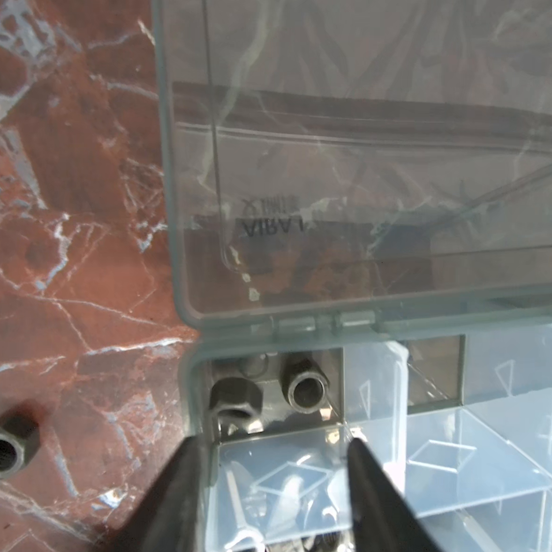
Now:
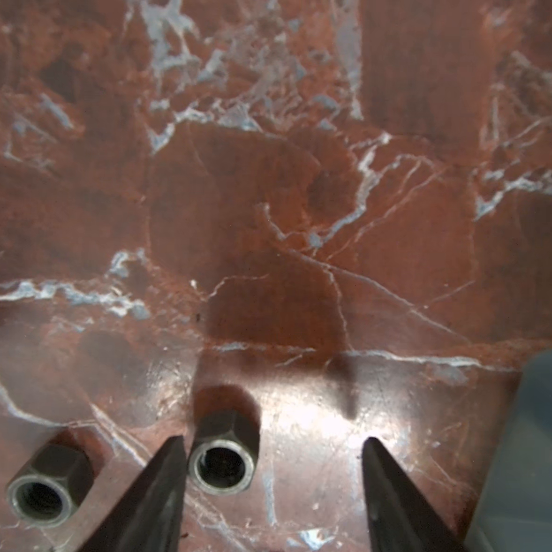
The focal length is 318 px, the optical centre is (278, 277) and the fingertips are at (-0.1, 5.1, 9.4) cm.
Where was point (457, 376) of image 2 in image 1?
[169, 351]
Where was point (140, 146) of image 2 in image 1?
out of view
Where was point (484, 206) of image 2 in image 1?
[144, 243]
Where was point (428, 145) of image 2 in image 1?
[94, 215]
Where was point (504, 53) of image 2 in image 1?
[121, 159]
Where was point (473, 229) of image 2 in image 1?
[142, 258]
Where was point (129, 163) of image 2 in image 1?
out of view
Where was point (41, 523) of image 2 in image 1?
out of view
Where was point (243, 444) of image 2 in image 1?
[10, 434]
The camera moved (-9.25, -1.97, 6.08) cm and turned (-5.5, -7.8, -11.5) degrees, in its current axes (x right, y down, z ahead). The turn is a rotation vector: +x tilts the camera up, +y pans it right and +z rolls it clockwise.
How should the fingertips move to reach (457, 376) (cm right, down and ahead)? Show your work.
In image 1: (169, 351)
Lens distortion: small
With the camera's turn undone = (169, 351) rotated by (5.5, 7.8, 11.5) degrees = (208, 300)
Shift in x = 208 - 457 = -249 px
Pixels from centre = 208 - 278 = -70 px
Depth = (focal length * move right - pixels from centre * move ahead) / shift = (318 * (-9.25) - (-70) * 6.08) / (-249) = (-2941.5 - (-425.6)) / (-249) = -2515.9 / (-249) = 10.1 cm
Right of the camera = (x - centre x) * depth / focal length = (457 - 278) * 10.1 / 318 = 5.7 cm
Down from the camera = (y - centre y) * depth / focal length = (376 - 277) * 10.1 / 318 = 3.1 cm
Offset = (right, down, depth) - fingertips = (5.7, 3.1, 10.1) - (-0.1, 5.1, 9.4) = (5.8, -2.0, 0.7) cm
Is that point where the fingertips would close? no
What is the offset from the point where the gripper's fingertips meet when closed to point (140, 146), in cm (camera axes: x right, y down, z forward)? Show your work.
In image 1: out of view, so can't triangulate
Depth by eye ~ 8.3 cm
Right of the camera ~ -3.6 cm
Down from the camera ~ -3.2 cm
Offset = (right, down, depth) - fingertips = (-3.6, -3.2, 8.3) - (-0.1, 5.1, 9.4) = (-3.5, -8.3, -1.1) cm
Is that point where the fingertips would close? no
